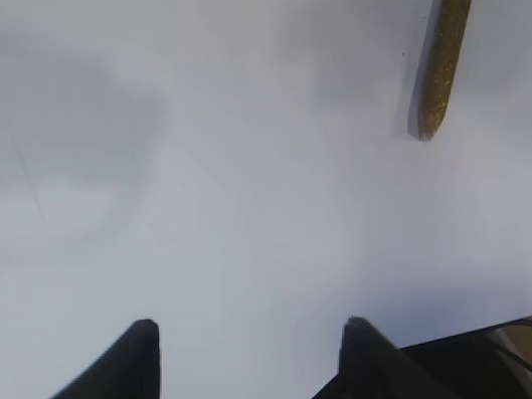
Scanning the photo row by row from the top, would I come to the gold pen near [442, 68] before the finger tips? Yes.
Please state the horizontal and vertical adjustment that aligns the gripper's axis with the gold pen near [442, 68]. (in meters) Right by 0.102 meters, up by 0.054 meters.
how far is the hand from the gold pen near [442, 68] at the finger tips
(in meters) Approx. 0.206 meters.
